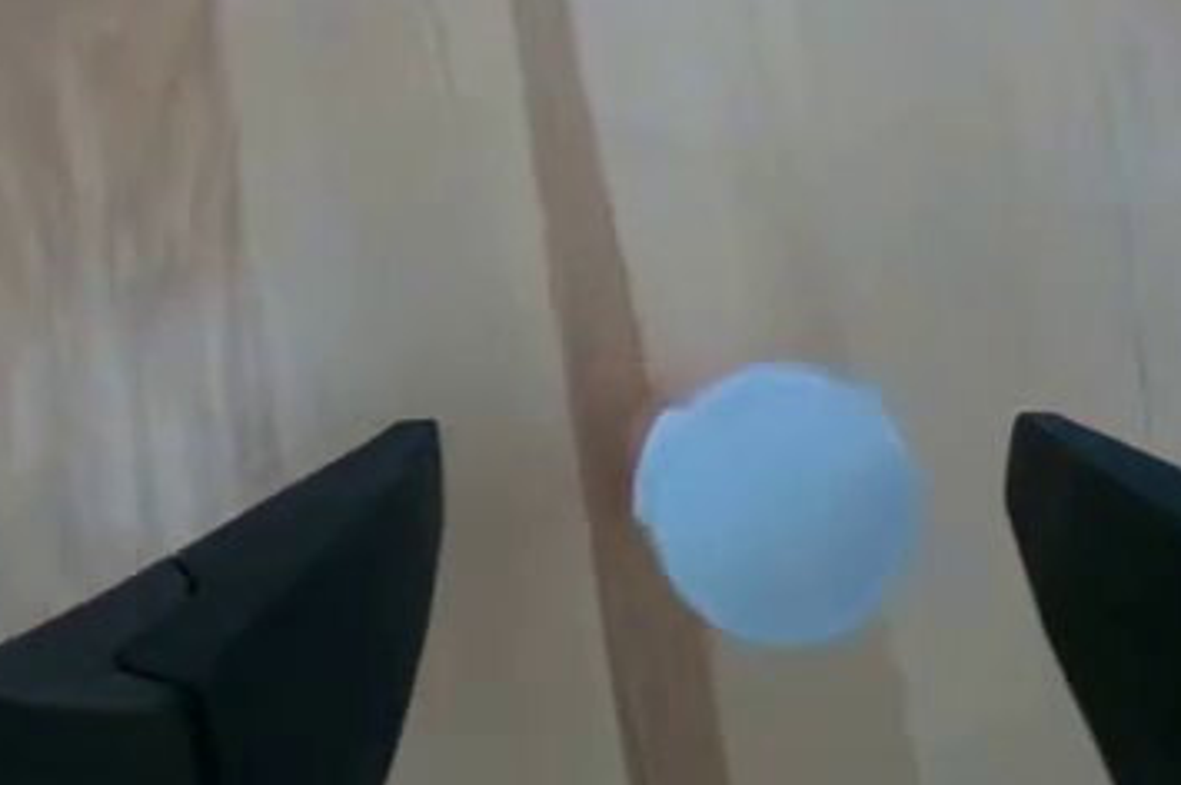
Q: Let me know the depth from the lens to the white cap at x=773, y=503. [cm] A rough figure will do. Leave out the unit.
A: 10
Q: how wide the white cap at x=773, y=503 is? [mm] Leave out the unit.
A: 26
